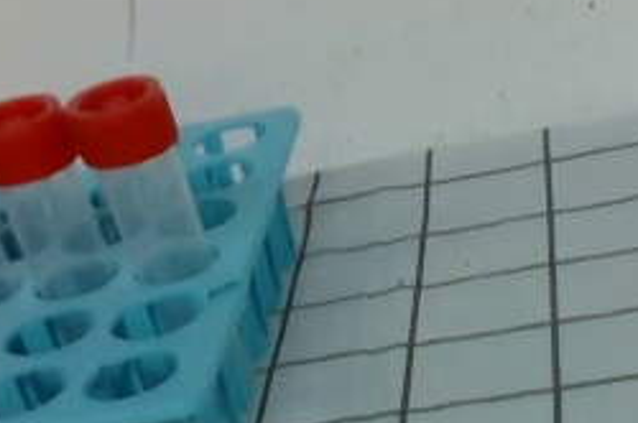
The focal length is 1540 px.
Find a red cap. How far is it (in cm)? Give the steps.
Location: (123, 126)
Edge pixels: (72, 137), (170, 109)
Size in pixels = √((170 - 72)² + (137 - 109)²) = 102 px
True size ≈ 2.4 cm
Depth = focal length × true size / size in pixels = 1540 × 2.4 / 102 = 36.2 cm
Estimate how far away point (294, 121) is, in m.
0.467
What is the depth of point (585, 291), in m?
0.438
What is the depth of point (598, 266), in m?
0.447
